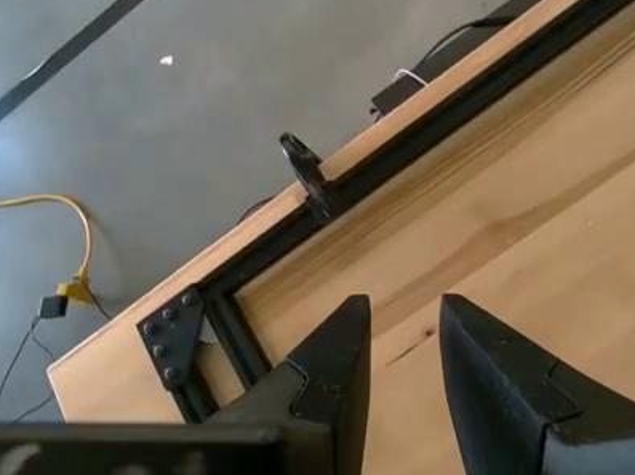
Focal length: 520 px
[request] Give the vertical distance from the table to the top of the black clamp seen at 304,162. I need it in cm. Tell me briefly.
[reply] Its top is 3.6 cm up.
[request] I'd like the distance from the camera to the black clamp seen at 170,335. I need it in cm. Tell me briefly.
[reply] It's about 40.6 cm away.
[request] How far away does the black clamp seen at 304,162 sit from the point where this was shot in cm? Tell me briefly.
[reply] Roughly 39.3 cm.
